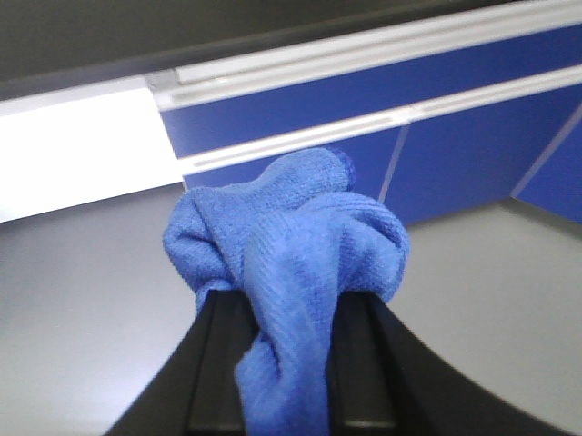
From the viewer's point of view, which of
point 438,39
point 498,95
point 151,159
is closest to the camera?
point 438,39

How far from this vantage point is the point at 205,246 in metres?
0.117

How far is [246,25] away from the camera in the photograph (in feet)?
1.698

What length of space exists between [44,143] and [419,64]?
0.809 meters

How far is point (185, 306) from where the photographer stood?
3.442ft

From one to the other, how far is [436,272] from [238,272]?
105.9 cm

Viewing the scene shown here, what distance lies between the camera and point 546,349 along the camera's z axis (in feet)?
3.303

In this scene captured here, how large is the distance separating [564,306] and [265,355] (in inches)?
46.28

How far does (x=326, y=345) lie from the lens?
0.296 ft

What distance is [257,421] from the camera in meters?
0.076

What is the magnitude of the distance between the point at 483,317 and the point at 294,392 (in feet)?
3.544

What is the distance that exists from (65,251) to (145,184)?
0.249 m

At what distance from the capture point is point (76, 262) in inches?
43.34

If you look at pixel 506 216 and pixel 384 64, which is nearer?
pixel 384 64

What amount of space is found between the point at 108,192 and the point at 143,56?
0.685m

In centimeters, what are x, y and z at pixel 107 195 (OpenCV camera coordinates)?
(-45.4, -1.8, 113.0)

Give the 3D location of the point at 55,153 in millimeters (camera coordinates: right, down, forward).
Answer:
(-517, -108, 1001)

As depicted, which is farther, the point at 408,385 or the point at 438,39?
the point at 438,39

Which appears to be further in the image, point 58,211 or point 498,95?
point 58,211

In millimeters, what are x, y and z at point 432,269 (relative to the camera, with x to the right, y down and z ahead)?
(343, 161, 1093)

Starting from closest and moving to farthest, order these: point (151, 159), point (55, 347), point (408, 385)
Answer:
point (408, 385) → point (55, 347) → point (151, 159)

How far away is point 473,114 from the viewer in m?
0.769

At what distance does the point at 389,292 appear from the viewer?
0.113 m
